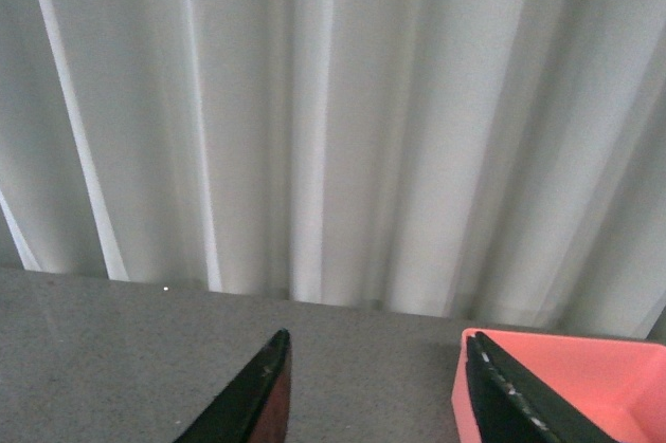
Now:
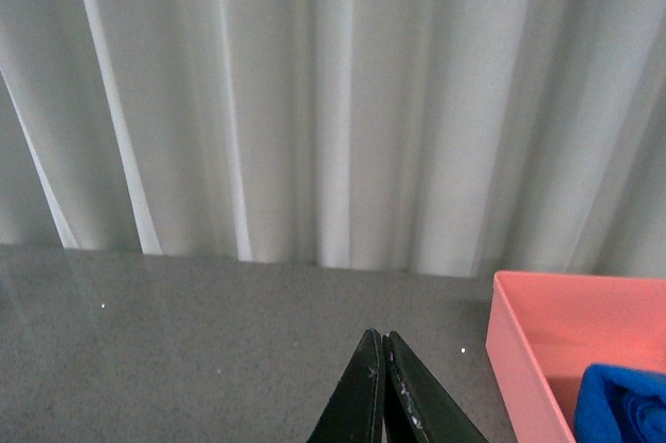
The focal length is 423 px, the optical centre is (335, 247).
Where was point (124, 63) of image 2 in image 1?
[89, 91]
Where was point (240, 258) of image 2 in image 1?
[210, 289]
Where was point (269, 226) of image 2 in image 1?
[240, 258]
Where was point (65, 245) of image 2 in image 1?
[26, 268]
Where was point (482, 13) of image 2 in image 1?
[462, 64]
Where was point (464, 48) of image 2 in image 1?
[443, 96]
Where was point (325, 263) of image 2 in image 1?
[297, 298]
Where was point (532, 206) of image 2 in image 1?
[506, 250]
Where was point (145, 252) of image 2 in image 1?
[111, 278]
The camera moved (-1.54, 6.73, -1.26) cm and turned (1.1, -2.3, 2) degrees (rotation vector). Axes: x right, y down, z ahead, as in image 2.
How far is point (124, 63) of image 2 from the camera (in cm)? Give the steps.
Same point in image 1: (89, 91)
Lens distortion: small
Without the rotation = (89, 91) rotated by (-1.1, 2.3, -2) degrees = (108, 112)
Parallax in y = 112 - 63 = 49 px
Pixels from centre = 112 - 247 = -135 px
Depth = (focal length * move down - pixels from centre * move ahead) / parallax = (423 * 6.73 - (-135) * (-1.26)) / 49 = (2846.79 - 170.1) / 49 = 2676.69 / 49 = 54.6 cm
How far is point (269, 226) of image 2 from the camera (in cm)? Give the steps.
Same point in image 1: (240, 258)
Lens distortion: small
Without the rotation = (240, 258) rotated by (-1.1, 2.3, -2) degrees = (258, 269)
Parallax in y = 269 - 226 = 43 px
Pixels from centre = 269 - 247 = 22 px
Depth = (focal length * move down - pixels from centre * move ahead) / parallax = (423 * 6.73 - 22 * (-1.26)) / 43 = (2846.79 - (-27.72)) / 43 = 2874.51 / 43 = 66.8 cm
